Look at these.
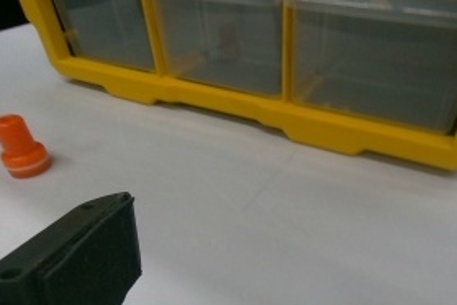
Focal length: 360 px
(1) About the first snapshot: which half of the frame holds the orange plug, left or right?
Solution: left
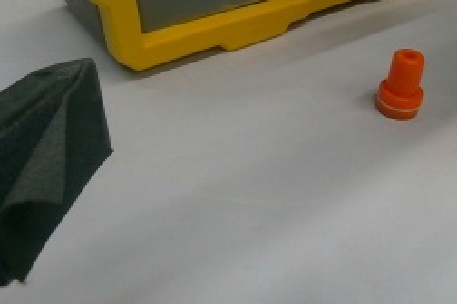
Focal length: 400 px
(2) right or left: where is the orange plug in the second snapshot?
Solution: right
